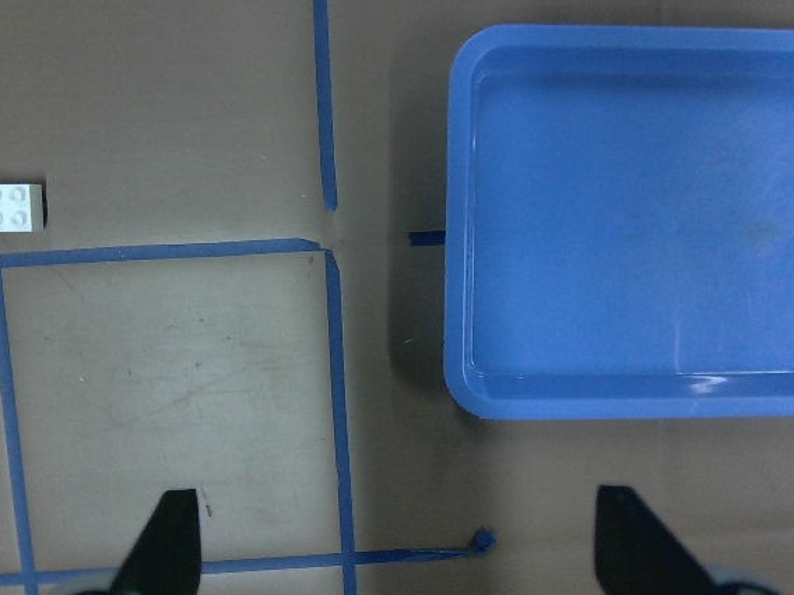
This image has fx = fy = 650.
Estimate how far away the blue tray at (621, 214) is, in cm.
44.1
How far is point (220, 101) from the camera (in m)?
0.454
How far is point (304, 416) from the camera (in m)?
0.479
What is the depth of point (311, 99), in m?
0.455
